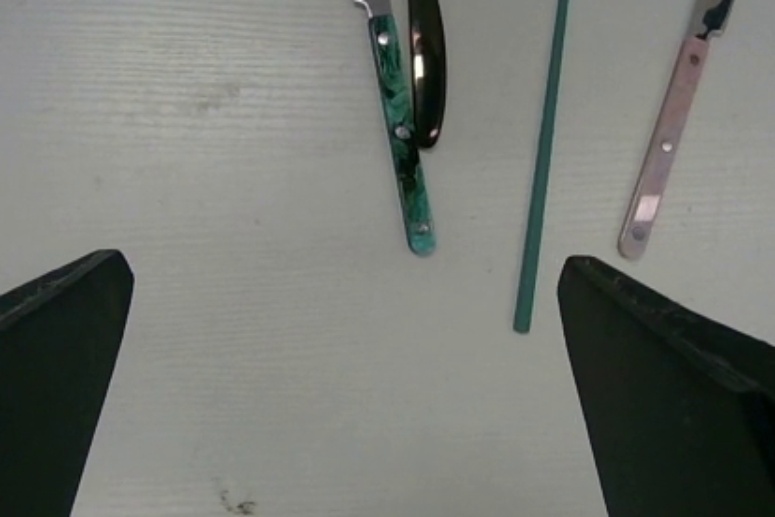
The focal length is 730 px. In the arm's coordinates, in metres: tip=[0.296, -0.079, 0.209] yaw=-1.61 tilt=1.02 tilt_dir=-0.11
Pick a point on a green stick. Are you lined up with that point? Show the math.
Green stick: at (525, 296)
Spot straight below the gripper: (312, 275)
Offset right in the picture ~ 0.100 m
Offset up in the picture ~ -0.009 m
Picture right, in the arm's axes = (cos(yaw), sin(yaw)) = (cos(-1.61), sin(-1.61)) = (-0.039, -0.999)
Picture up, in the arm's axes = (-sin(yaw), cos(yaw)) = (0.999, -0.039)
Move = offset right * picture right + offset up * picture up = 0.100 * (-0.039, -0.999) + (-0.009) * (0.999, -0.039) = (-0.013, -0.100) m
New position = tip + move = (0.296, -0.079) + (-0.013, -0.100) = (0.283, -0.179) m
Length of the move = sqrt((-0.013)**2 + (-0.100)**2) = 0.101 m
Lined up (within 0.02 m)? 0.101 >= 0.02, so no
